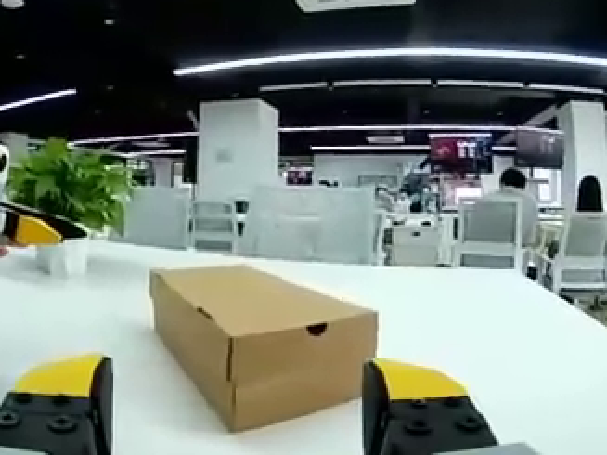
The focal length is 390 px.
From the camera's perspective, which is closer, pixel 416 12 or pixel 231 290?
pixel 231 290

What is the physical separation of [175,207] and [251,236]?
86.8 cm

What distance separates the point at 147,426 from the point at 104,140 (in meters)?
5.143

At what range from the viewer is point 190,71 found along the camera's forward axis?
4.204m

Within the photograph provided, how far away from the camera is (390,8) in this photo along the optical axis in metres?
2.993

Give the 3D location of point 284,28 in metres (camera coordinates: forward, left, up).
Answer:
(3.422, 0.115, 1.895)

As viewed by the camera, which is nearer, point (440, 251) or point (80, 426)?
point (80, 426)

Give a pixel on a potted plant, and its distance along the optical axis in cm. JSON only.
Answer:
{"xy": [73, 190], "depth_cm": 78.3}

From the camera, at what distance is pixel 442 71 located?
4558 mm

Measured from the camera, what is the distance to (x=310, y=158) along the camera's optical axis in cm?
502.7

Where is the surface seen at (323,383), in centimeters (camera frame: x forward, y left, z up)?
(35.2, -2.4, -14.8)

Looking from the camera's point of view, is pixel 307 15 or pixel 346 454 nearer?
pixel 346 454

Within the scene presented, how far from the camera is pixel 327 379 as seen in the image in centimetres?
35.4

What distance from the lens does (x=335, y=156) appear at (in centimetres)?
495.8

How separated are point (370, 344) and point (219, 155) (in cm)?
471.1

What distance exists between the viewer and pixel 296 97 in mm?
5047

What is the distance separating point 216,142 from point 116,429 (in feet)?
15.824

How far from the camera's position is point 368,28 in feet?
11.207
